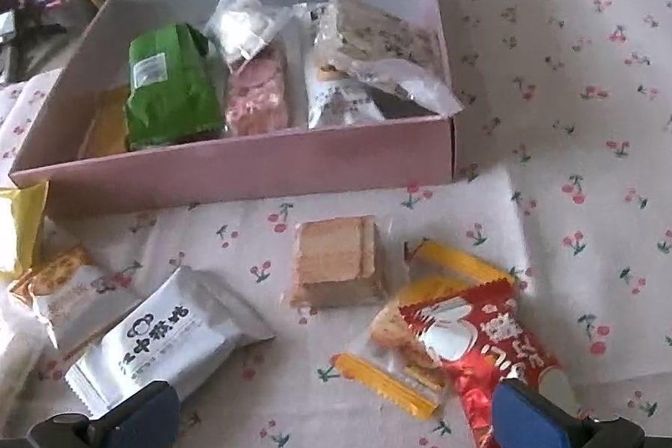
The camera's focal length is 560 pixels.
red packet (x, y): column 486, row 344
yellow-edged cracker pack visible: yes
the wafer block depth: 9in
